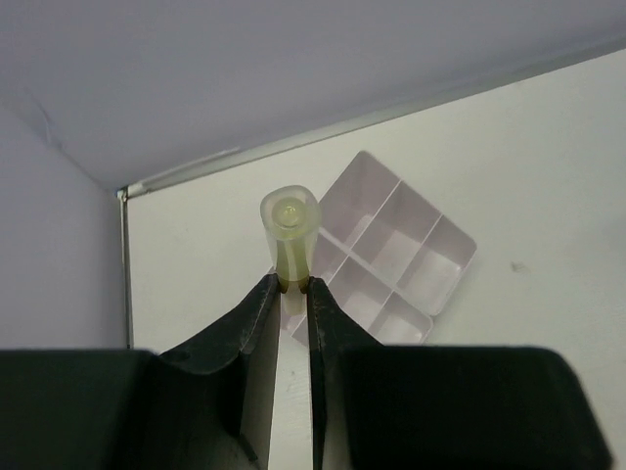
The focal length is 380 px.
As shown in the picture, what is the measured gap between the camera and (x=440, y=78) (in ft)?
1.821

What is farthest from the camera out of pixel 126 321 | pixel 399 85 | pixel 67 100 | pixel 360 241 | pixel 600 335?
pixel 399 85

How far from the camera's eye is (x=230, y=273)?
1.653 ft

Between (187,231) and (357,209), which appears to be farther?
(187,231)

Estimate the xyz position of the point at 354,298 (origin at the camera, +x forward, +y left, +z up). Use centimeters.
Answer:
(45.4, -5.4, -6.8)

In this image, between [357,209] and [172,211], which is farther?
[172,211]

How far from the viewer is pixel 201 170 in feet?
1.923

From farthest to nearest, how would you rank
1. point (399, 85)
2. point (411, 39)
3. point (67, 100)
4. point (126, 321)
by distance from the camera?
point (399, 85)
point (126, 321)
point (411, 39)
point (67, 100)

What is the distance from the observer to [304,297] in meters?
0.142

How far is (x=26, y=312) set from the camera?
1.235ft

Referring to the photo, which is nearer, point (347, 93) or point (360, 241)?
point (360, 241)

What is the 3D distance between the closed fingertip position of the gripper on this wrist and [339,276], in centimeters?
23.0

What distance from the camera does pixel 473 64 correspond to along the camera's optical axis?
1.783ft

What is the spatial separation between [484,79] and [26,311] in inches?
25.64

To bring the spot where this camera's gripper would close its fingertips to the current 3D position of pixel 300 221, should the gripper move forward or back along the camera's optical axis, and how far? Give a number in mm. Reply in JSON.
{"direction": "back", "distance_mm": 26}

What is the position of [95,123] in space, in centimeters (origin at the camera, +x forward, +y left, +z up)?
(47.9, 27.0, 14.8)

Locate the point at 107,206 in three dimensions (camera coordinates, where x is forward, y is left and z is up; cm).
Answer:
(57.5, 30.6, 5.2)

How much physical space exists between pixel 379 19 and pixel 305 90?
12.6 cm

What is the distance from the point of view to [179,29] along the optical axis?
395 millimetres

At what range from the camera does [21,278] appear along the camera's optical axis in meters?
0.381

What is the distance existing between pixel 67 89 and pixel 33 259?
193mm

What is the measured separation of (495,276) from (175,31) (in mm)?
444

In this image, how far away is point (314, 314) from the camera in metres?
0.102

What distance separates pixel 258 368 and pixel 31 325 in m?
0.400

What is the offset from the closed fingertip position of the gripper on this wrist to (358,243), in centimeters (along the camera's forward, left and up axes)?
(22.6, -5.4, 1.4)

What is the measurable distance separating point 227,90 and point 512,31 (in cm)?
38.5

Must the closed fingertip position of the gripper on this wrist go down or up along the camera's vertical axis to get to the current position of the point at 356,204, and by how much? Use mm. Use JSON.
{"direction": "up", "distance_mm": 59}
